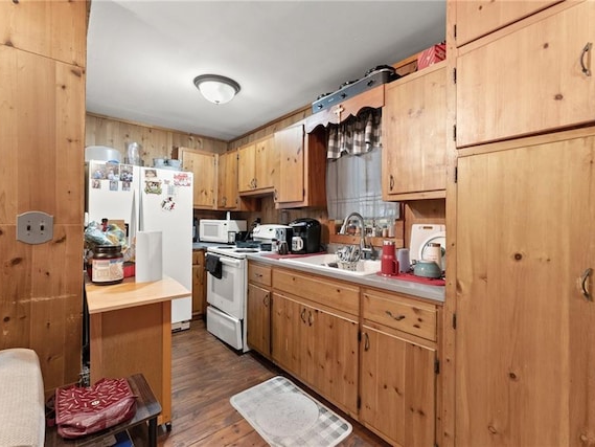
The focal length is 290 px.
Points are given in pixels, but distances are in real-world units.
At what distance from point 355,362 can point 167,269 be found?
2.34m

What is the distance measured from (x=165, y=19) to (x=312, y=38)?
0.94 metres

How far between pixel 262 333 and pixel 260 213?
72.4 inches

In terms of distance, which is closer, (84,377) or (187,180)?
(84,377)

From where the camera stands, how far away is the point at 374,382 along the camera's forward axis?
5.26 ft

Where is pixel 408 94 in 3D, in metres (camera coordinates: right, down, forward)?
(0.68, -0.79, 1.75)

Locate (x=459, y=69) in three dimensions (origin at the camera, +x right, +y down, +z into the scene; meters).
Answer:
(0.73, -0.69, 1.27)

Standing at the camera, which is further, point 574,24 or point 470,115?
point 470,115

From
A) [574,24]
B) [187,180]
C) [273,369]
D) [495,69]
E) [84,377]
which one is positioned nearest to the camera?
[574,24]

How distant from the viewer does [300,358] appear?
6.97 ft

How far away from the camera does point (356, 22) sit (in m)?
1.81

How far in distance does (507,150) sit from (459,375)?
3.18ft

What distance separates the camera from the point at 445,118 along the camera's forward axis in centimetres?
157

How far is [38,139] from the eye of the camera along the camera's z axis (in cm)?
121

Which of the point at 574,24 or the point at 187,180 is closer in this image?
the point at 574,24

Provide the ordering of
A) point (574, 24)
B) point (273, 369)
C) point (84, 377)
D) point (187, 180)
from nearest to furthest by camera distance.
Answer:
point (574, 24) → point (84, 377) → point (273, 369) → point (187, 180)

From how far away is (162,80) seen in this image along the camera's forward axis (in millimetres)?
2621

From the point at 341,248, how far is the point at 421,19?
1.74 meters

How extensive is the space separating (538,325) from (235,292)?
223 cm

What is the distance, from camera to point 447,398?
1.28 meters

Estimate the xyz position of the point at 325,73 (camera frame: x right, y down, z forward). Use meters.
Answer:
(0.24, -1.27, 2.43)

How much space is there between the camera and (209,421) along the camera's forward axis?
1.79 meters

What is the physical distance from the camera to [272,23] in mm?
1842
